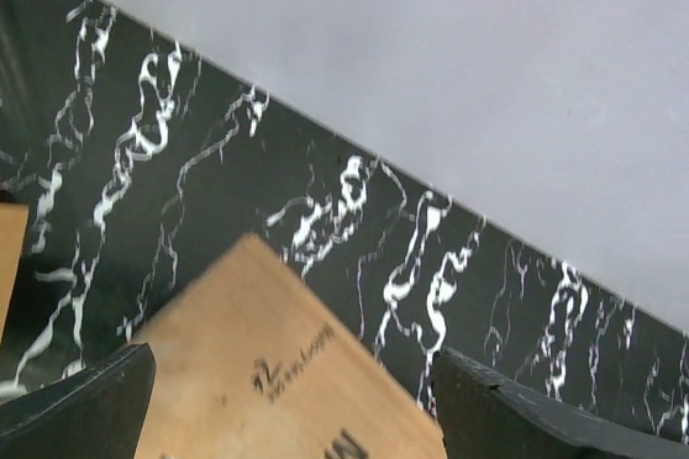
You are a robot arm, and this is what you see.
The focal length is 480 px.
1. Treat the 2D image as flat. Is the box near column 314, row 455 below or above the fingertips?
Below.
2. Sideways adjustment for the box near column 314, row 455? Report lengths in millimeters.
right by 11
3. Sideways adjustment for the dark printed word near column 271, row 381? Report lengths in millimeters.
left by 10
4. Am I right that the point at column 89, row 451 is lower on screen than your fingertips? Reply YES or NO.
YES.
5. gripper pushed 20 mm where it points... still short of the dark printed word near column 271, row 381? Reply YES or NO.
YES.
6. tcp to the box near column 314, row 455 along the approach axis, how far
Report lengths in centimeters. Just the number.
1.1
